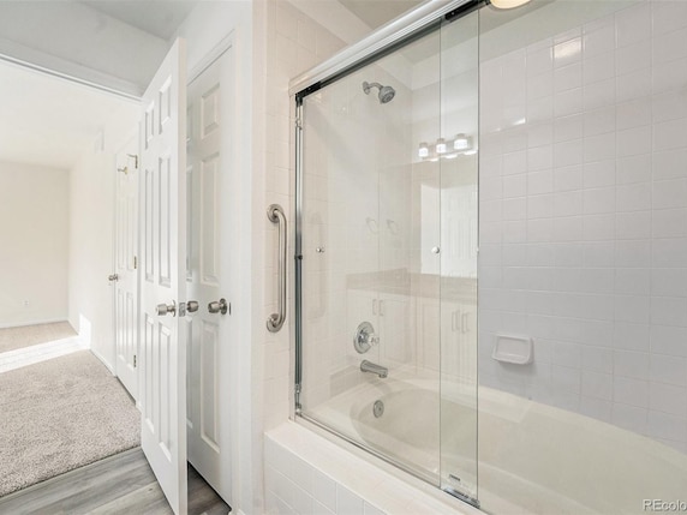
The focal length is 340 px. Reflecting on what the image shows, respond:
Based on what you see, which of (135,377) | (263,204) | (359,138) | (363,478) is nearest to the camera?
(363,478)

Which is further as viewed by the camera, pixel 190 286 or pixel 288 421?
pixel 190 286

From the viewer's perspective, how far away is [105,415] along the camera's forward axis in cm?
236

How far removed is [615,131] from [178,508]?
8.29 feet

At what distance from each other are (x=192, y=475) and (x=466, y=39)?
2372mm

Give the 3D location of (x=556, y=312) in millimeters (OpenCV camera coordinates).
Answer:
(1105, 287, 1811)

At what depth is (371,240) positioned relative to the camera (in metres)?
1.73

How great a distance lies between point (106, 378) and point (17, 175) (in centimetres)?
407

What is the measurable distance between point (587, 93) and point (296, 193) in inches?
59.0

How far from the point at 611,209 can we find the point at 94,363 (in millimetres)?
4360

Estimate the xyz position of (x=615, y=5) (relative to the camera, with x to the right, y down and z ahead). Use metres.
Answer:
(1.24, -1.15, 1.60)

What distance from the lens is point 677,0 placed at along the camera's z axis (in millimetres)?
1459

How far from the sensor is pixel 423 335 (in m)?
1.78

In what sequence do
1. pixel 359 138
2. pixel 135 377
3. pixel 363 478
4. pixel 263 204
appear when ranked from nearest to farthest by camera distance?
1. pixel 363 478
2. pixel 263 204
3. pixel 359 138
4. pixel 135 377

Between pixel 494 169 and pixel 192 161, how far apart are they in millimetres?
1675

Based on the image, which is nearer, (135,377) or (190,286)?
(190,286)

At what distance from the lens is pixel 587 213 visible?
5.63ft

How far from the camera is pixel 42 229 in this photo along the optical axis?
17.1ft

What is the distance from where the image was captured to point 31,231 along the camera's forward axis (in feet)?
16.7

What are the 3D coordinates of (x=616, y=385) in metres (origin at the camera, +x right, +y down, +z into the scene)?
(1.29, 0.61, 1.65)

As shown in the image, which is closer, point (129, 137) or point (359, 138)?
point (359, 138)

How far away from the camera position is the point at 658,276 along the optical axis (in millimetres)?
1547

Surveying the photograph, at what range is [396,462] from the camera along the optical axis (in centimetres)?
127
